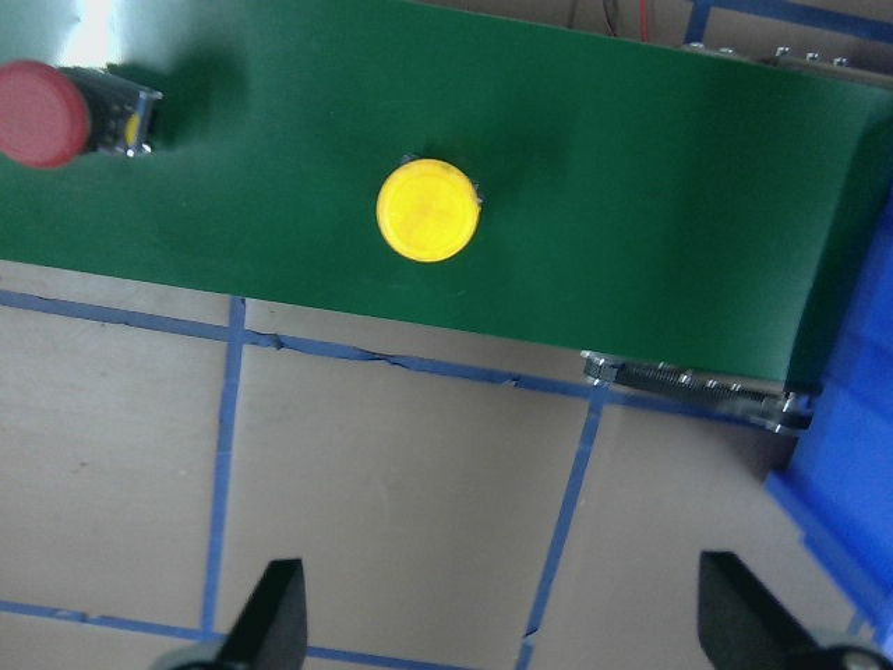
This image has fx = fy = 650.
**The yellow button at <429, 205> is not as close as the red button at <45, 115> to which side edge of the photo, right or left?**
left

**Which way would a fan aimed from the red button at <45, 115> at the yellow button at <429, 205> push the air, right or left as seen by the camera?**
right

